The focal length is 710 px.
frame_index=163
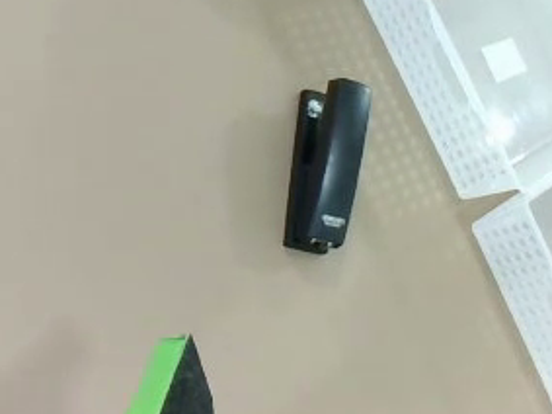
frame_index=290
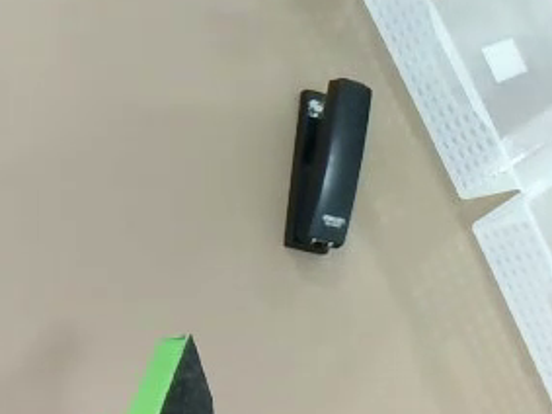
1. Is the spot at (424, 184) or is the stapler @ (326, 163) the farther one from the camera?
spot at (424, 184)
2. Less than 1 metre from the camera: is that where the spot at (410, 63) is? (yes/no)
yes
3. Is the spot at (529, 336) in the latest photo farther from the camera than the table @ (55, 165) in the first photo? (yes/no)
yes
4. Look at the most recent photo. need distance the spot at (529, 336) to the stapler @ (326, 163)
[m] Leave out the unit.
0.246
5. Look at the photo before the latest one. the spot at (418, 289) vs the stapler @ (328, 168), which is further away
spot at (418, 289)
